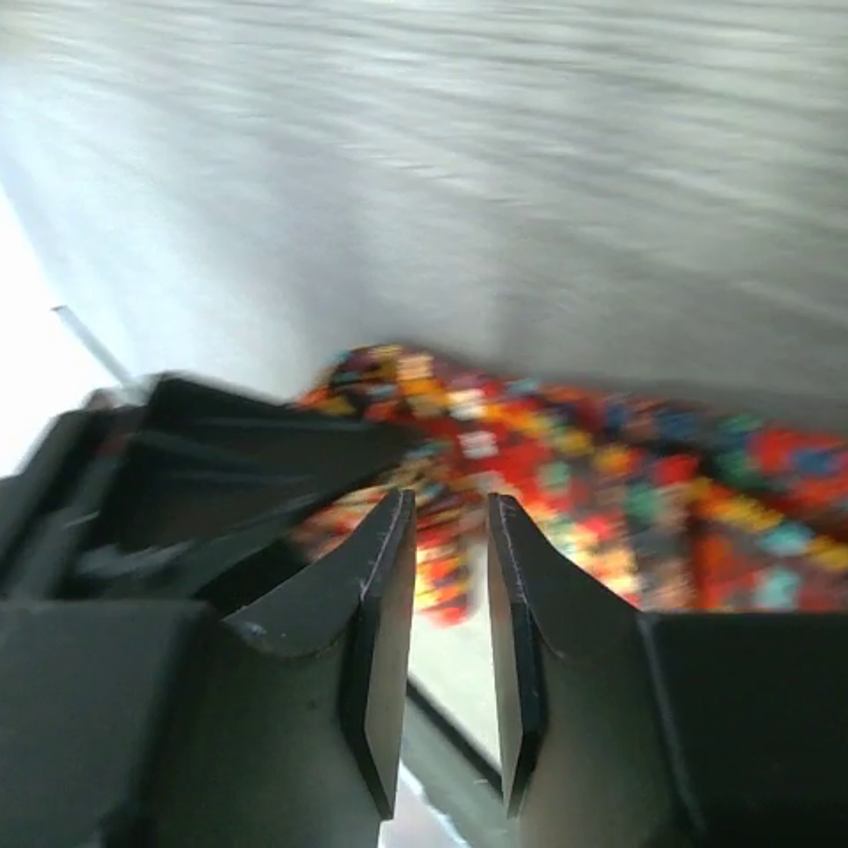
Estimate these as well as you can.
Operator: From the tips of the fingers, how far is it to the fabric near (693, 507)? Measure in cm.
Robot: The gap is 5.0 cm.
